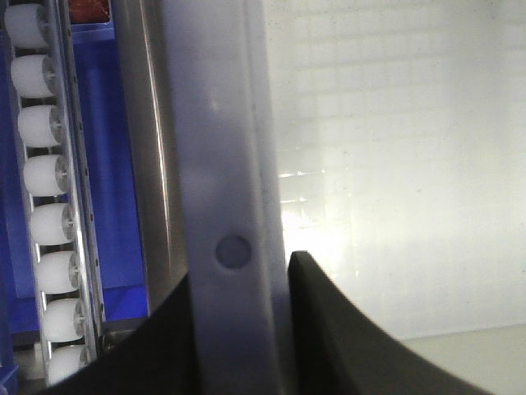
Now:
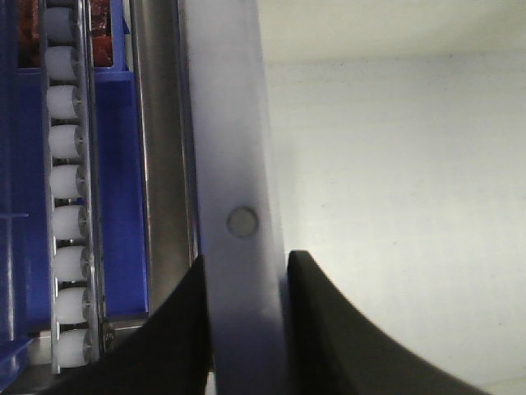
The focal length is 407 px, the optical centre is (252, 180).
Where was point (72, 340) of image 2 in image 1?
[67, 361]
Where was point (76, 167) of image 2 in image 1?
[56, 158]
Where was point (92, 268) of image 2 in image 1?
[84, 275]
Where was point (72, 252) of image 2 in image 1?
[59, 260]
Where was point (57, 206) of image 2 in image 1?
[37, 205]
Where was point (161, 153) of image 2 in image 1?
[154, 141]
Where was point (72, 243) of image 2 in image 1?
[59, 247]
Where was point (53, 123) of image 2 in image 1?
[23, 104]
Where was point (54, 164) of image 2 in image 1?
[29, 156]
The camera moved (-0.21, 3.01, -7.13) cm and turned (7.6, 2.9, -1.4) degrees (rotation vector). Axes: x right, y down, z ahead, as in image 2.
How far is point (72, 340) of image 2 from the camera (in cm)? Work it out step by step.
Match in image 1: (67, 361)
Lens distortion: small
With the camera's turn undone = (67, 361) rotated by (-7.6, -2.9, 1.4) degrees = (21, 431)
Parallax in y = 431 − 340 = 91 px
Pixels from centre = 431 − 180 = 251 px
Depth = (focal length × move down − pixels from centre × move ahead) / parallax = (407 × 3.01 − 251 × (-7.13)) / 91 = (1225.07 − (-1789.63)) / 91 = 3014.7 / 91 = 33.1 cm
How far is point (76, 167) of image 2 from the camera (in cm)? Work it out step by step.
Match in image 1: (56, 158)
Lens distortion: small
With the camera's turn undone = (56, 158) rotated by (-7.6, -2.9, 1.4) degrees = (30, 207)
Parallax in x = 30 − 76 = -46 px
Pixels from centre = 30 − 252 = -222 px
Depth = (focal length × move right − pixels from centre × move ahead) / parallax = (407 × (-0.21) − (-222) × (-7.13)) / (-46) = (-85.47 − 1582.86) / (-46) = -1668.33 / (-46) = 36.3 cm
